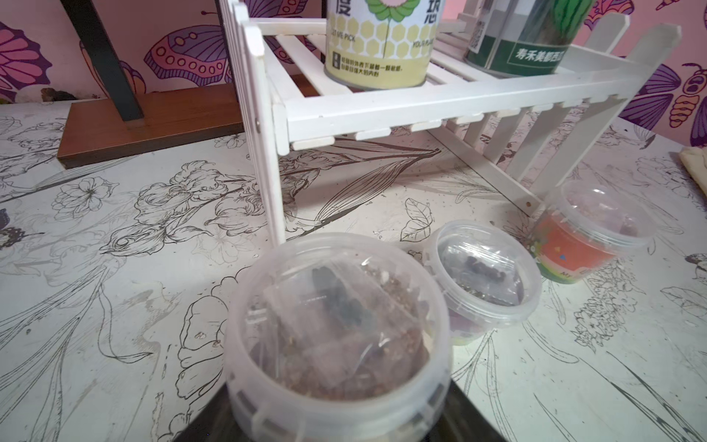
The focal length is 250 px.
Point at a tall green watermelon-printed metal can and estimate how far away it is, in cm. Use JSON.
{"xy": [379, 32], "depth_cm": 13.7}
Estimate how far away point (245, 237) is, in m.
0.238
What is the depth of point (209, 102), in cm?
38.7
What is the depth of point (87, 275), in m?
0.201
